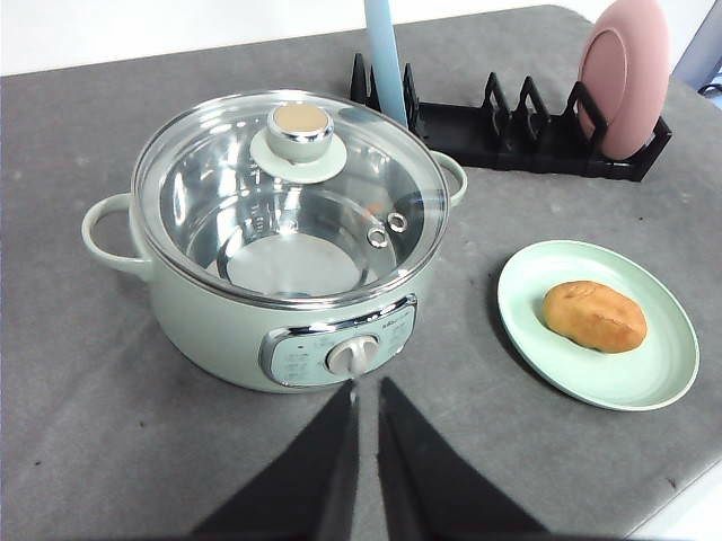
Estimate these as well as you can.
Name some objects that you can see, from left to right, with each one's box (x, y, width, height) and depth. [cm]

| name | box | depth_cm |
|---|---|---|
| glass pot lid | [132, 90, 316, 219] | 44.2 |
| black dish rack | [350, 53, 322, 128] | 71.1 |
| light green plate | [498, 240, 201, 170] | 50.4 |
| bread roll | [543, 281, 103, 72] | 48.4 |
| pink plate | [579, 0, 90, 159] | 60.4 |

